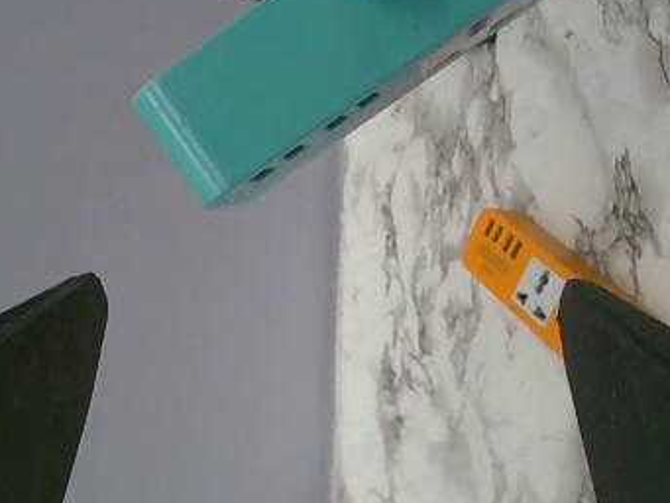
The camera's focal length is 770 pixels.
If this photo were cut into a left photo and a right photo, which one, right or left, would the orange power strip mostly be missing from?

Left.

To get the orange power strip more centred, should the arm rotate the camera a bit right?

Yes.

